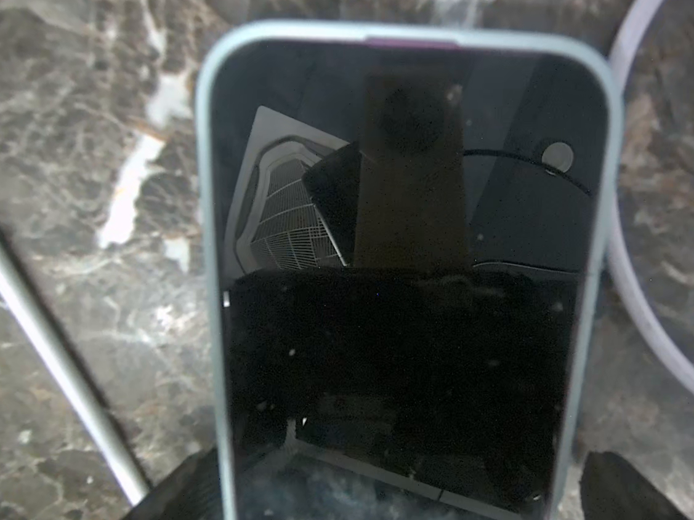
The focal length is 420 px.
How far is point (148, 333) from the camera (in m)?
0.096
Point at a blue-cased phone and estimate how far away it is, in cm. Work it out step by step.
Location: (401, 237)
Edge pixels: (209, 305), (594, 306)
Span in the image = sqrt((594 - 209)**2 + (306 - 305)**2) = 385 px
Real span ~ 7.5 cm
Depth = focal length * real span / span in the image = 420 * 7.5 / 385 = 8.2 cm
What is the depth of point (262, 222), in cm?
8.1
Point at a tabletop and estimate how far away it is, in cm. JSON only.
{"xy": [5, 172], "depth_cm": 8.8}
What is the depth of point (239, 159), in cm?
8.0
